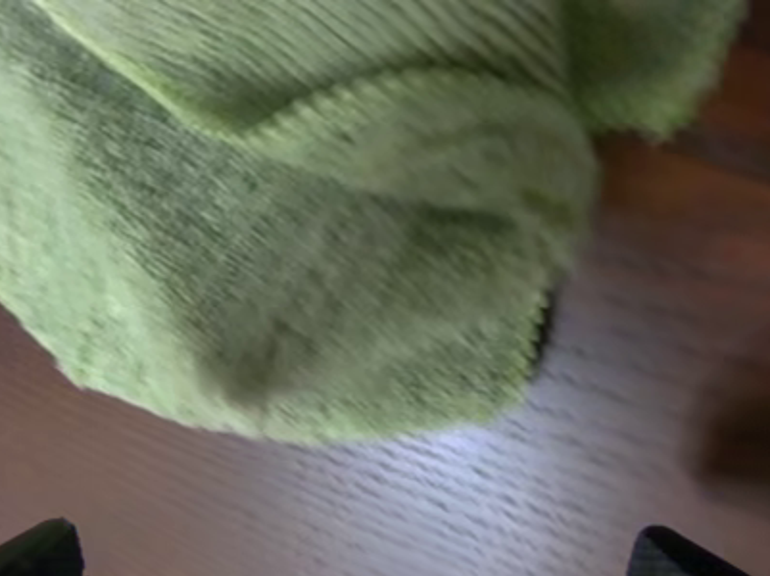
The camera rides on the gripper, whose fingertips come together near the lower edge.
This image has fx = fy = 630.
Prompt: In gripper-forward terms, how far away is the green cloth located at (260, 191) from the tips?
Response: The forward offset of the green cloth located at (260, 191) from the gripper's fingertips along the tool axis is 3.3 cm.

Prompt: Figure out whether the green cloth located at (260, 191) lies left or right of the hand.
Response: Measured against the claw, the green cloth located at (260, 191) lies left.

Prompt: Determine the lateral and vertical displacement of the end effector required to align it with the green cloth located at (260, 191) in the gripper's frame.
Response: The alignment correction needed for the green cloth located at (260, 191) in the gripper frame is 1.5 cm to the left and 5.1 cm up.

